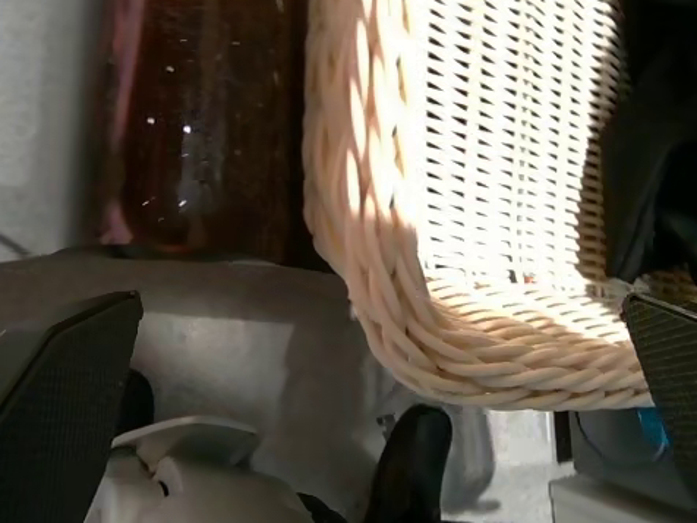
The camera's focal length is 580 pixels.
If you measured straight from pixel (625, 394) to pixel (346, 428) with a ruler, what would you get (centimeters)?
42.3
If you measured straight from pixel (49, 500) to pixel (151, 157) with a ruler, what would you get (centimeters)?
8.5
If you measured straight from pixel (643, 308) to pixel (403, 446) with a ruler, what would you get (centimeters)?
48.5
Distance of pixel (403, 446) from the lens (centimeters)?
56.1
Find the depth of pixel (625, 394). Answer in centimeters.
16.5
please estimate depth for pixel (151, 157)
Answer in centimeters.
13.7
